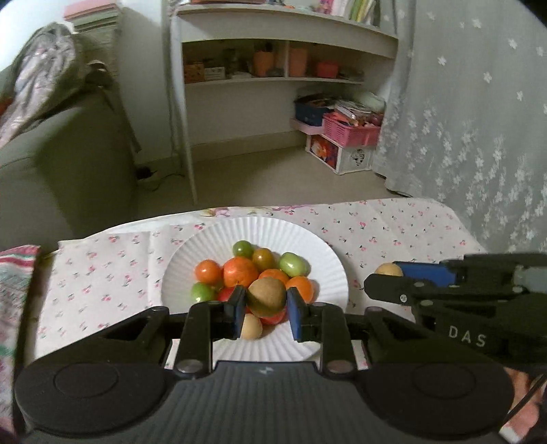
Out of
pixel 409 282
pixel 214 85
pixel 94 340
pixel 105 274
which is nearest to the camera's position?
pixel 94 340

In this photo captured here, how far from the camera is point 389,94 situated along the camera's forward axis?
87.9 centimetres

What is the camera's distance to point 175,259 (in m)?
0.290

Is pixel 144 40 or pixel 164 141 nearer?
pixel 144 40

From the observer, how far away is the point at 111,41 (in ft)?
1.770

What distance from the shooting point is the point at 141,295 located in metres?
0.294

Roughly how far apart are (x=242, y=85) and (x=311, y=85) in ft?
1.258

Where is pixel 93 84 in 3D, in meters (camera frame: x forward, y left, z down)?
(0.485, 0.470, -0.407)

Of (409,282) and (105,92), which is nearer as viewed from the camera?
(409,282)

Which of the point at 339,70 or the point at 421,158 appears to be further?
the point at 339,70

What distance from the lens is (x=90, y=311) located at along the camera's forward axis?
267 mm

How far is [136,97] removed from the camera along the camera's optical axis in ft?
2.874

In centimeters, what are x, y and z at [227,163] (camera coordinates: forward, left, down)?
(122.9, 19.2, -34.9)

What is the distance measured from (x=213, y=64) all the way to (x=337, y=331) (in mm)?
1128

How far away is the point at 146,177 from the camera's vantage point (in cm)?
107.8

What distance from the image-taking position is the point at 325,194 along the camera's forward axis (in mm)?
1070

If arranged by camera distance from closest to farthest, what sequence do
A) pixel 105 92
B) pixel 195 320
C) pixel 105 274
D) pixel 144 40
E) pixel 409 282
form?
1. pixel 195 320
2. pixel 409 282
3. pixel 105 274
4. pixel 105 92
5. pixel 144 40

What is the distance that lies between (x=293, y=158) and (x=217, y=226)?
106.5cm

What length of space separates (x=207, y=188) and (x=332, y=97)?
0.780 meters

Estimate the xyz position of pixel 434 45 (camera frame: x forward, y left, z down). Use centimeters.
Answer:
(58.0, -61.7, -69.0)

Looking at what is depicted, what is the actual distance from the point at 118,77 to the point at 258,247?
39.68 inches

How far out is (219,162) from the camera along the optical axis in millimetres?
1240

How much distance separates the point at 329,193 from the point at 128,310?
95.0cm
